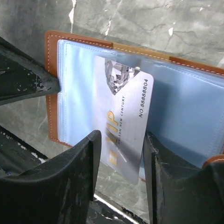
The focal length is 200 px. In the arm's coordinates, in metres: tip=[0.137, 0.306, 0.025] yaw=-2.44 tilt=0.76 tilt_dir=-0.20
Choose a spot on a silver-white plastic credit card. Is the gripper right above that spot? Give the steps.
Silver-white plastic credit card: pixel (124, 107)
Where the gripper would land: (121, 136)
Error right in the image ≈ 0.004 m
Error up in the image ≈ 0.023 m
Image right, in the arm's axes = (cos(yaw), sin(yaw)) = (cos(-2.44), sin(-2.44)) = (-0.764, -0.645)
Image up, in the arm's axes = (-sin(yaw), cos(yaw)) = (0.645, -0.764)
Move = error right * image right + error up * image up = 0.004 * (-0.764, -0.645) + 0.023 * (0.645, -0.764) = (0.012, -0.020) m
Target = tip + move = (0.137, 0.306) + (0.012, -0.020) = (0.149, 0.286) m
Distance to move = sqrt(0.012^2 + (-0.020)^2) = 0.023 m
Lined up (within 0.02 m)? 0.023 >= 0.02, so no
